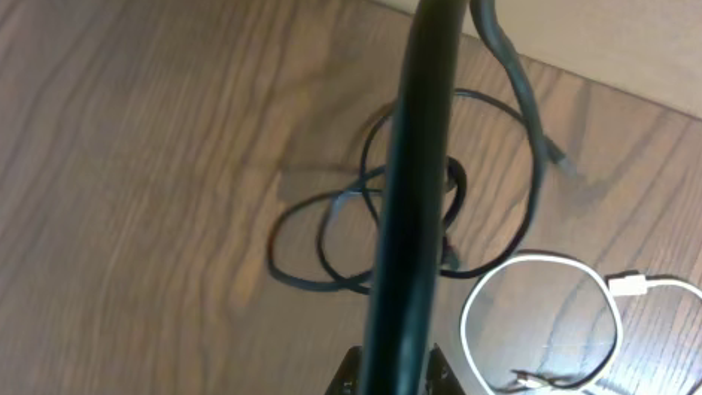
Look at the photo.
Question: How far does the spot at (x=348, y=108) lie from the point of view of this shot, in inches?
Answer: Estimated at 15.5 inches.

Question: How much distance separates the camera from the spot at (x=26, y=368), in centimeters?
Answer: It's roughly 42.4 centimeters from the lens.

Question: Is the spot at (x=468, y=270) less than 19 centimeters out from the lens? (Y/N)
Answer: N

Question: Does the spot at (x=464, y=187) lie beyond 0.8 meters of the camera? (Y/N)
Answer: N

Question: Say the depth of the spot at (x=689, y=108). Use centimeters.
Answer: That's 34.1 centimeters.

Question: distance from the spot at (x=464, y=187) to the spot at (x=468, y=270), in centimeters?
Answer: 6.5 centimeters or so.

